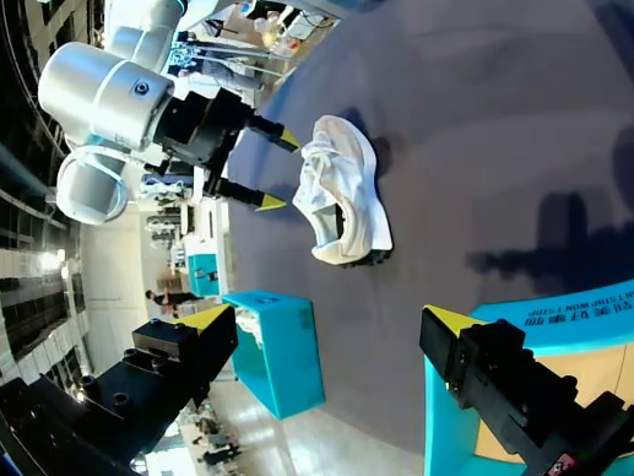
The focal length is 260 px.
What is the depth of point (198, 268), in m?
1.518
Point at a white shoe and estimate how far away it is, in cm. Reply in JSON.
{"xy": [337, 200], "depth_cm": 38.0}
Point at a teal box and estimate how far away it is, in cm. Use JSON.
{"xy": [280, 372], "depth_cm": 50.7}
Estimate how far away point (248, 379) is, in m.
0.693
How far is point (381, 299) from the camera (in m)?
0.426
